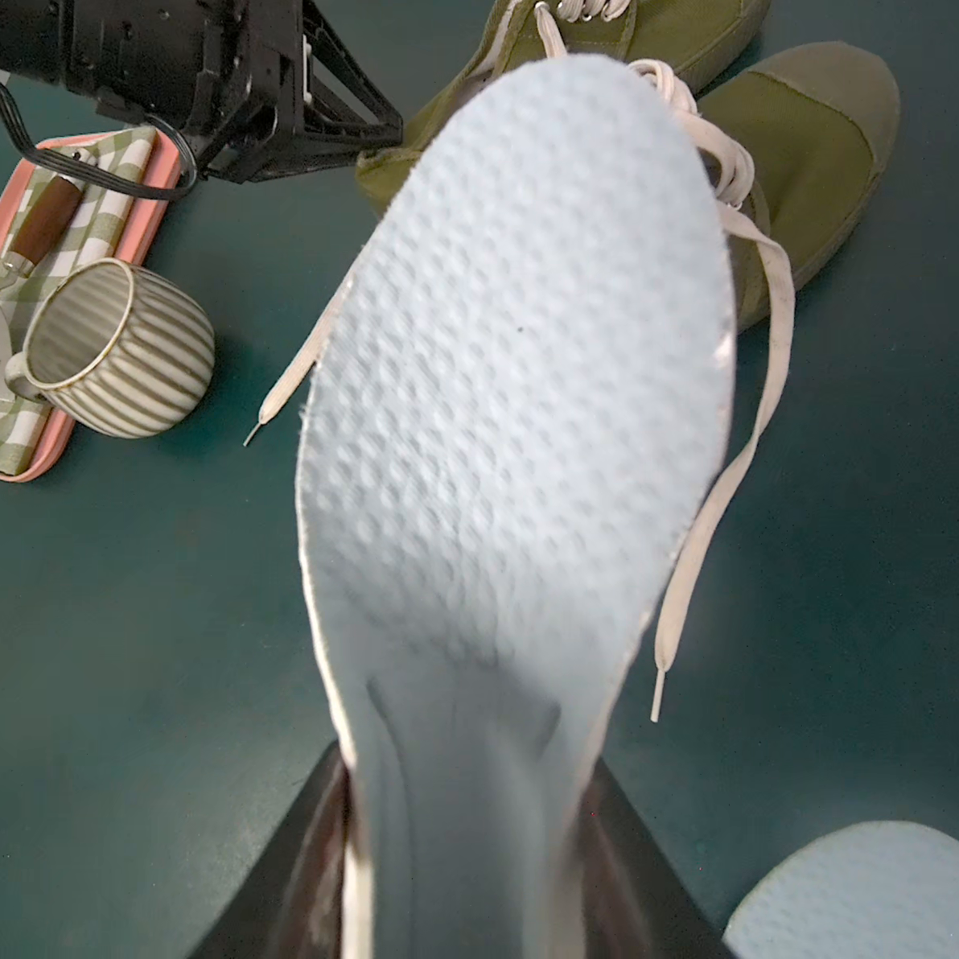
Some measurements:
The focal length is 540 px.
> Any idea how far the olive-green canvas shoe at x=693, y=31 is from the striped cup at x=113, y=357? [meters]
approximately 0.383 metres
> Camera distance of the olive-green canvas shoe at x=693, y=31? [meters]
approximately 0.314 metres
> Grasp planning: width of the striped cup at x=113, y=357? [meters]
approximately 0.117 metres
